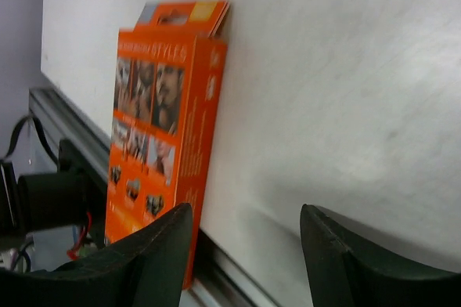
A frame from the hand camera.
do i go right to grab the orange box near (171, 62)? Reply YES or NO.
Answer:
NO.
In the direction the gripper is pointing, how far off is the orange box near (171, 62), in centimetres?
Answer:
8.3 cm.
